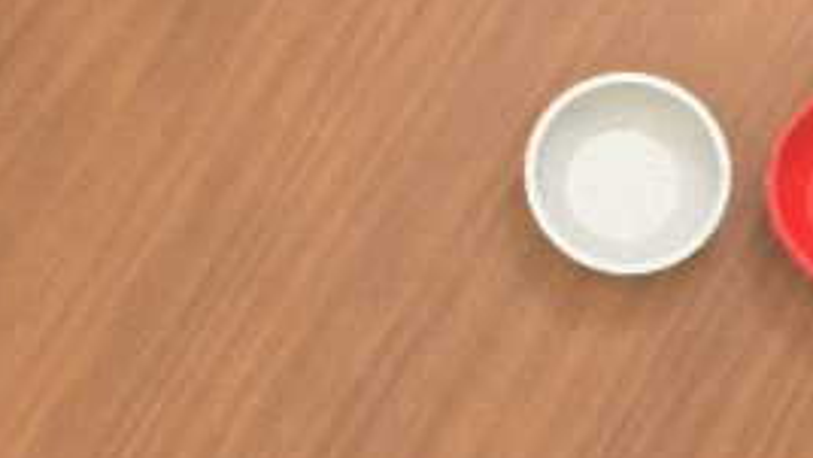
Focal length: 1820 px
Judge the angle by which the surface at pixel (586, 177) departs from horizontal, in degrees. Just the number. 0
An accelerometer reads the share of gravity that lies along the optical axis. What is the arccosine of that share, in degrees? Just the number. 11
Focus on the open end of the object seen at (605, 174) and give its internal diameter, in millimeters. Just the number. 82
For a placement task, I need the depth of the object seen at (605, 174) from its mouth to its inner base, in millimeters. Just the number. 28
